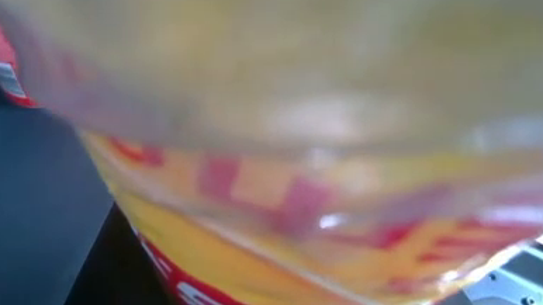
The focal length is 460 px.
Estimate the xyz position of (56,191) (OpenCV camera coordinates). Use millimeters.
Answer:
(-137, 25, 280)

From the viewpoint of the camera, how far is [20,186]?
0.277 metres

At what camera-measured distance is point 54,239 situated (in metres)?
0.264

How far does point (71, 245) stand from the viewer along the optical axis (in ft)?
0.866

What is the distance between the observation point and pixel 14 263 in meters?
0.253

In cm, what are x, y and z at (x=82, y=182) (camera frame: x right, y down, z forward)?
(-12.3, 1.9, 28.7)

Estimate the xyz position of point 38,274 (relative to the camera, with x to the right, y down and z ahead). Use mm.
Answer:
(-134, 71, 252)

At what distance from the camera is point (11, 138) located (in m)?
0.293

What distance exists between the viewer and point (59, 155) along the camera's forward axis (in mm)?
293

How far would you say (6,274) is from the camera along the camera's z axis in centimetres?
24.9

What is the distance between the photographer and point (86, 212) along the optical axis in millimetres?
277

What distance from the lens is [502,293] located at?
0.450 meters
